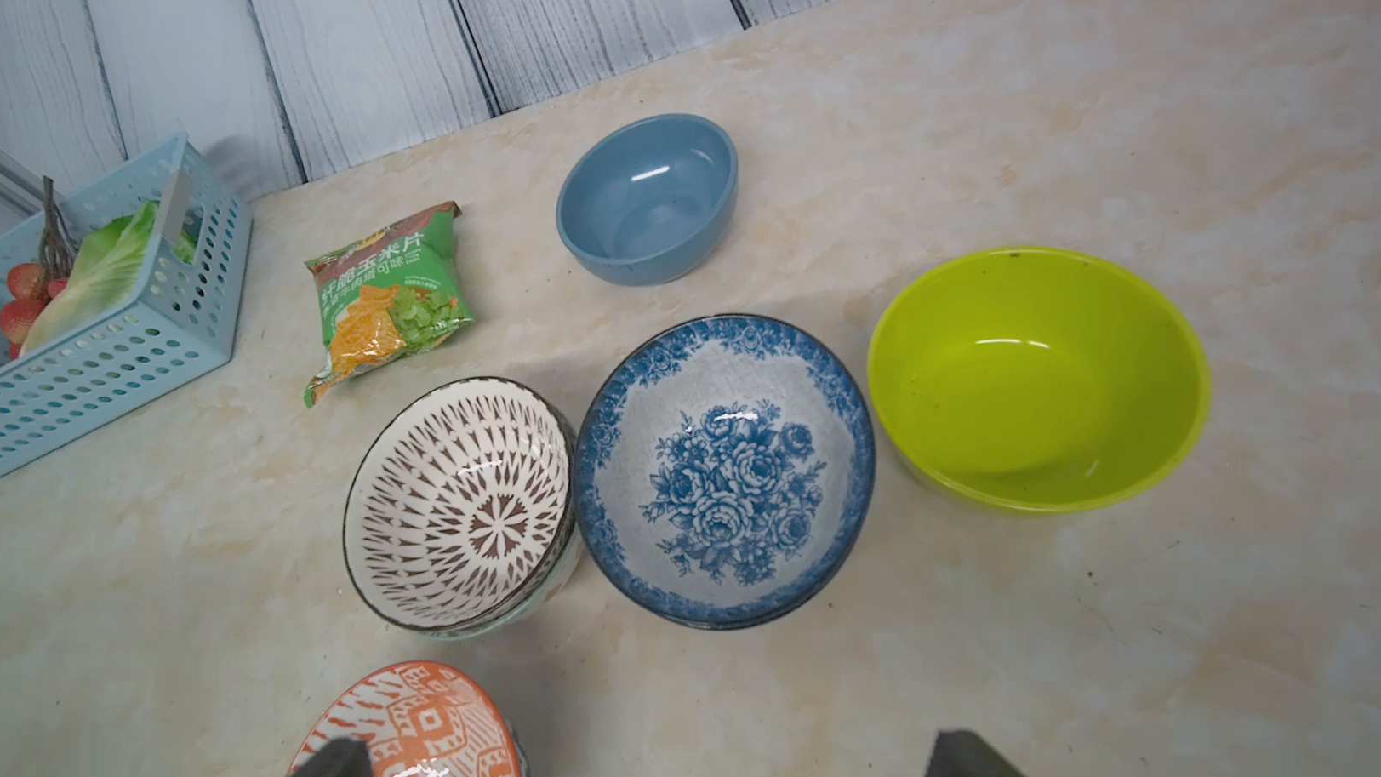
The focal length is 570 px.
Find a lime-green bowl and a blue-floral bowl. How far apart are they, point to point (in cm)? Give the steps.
Lime-green bowl: at (1036, 361), depth ≈ 25.8 cm
Blue-floral bowl: at (725, 457), depth ≈ 26.1 cm
Offset across the image ≈ 14.6 cm
Depth offset = 26.1 - 25.8 = 0.3 cm
Total distance = √(offset across the image² + depth offset²) = √(14.6² + 0.3²) = 14.6 cm
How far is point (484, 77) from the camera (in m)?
0.501
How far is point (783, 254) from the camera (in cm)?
34.0
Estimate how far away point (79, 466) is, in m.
0.474
